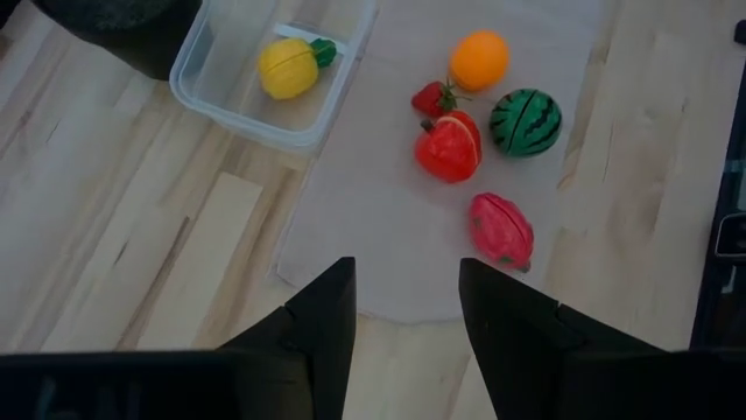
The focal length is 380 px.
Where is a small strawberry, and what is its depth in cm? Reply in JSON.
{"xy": [434, 100], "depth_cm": 35.5}
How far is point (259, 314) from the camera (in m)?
0.34
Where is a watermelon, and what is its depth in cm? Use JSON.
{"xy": [527, 116], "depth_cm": 32.3}
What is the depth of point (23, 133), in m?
0.35
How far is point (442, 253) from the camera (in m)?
0.35
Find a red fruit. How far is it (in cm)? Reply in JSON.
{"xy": [449, 144], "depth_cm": 32.6}
